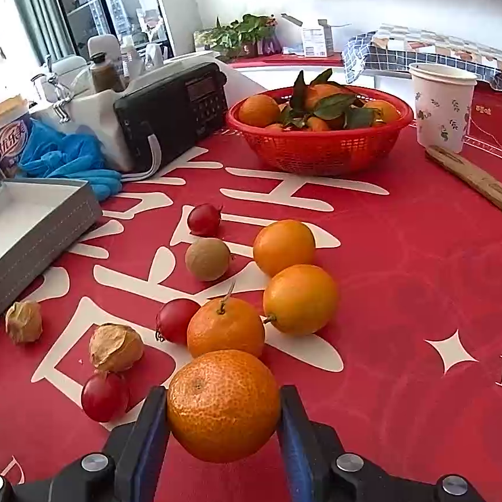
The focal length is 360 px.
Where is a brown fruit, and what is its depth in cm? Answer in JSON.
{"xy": [208, 259], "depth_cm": 19.9}
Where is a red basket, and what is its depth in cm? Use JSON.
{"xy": [304, 153], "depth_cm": 24.6}
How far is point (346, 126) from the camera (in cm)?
23.3
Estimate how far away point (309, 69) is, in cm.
131.0
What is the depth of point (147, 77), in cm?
32.5
